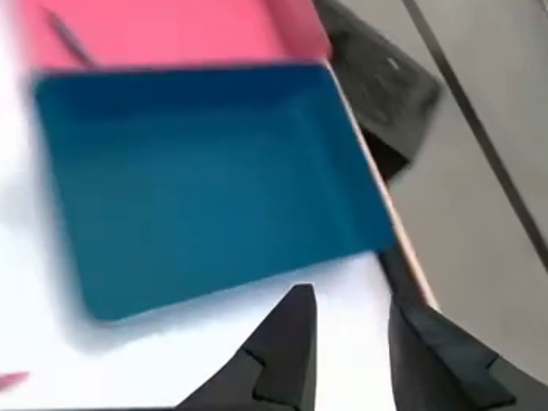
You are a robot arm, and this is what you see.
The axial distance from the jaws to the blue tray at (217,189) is 13.8 inches.
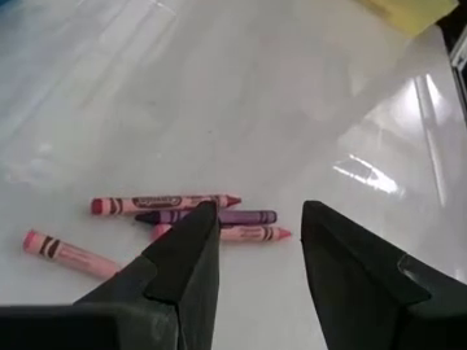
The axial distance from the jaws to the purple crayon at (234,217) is 5.0 inches.
